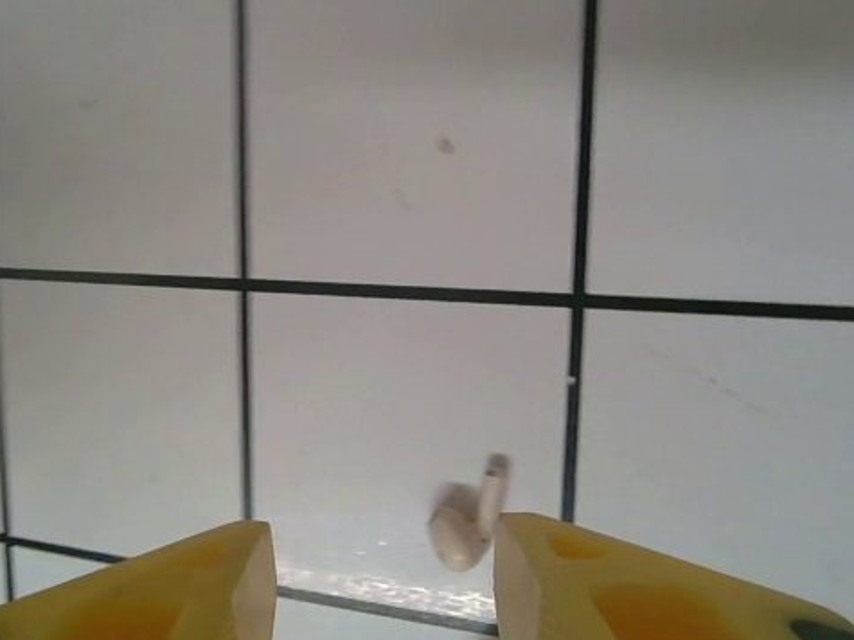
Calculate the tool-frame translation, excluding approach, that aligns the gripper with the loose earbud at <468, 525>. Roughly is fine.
right 28 millimetres and down 82 millimetres
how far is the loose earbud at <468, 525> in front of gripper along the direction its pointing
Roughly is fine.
about 88 millimetres
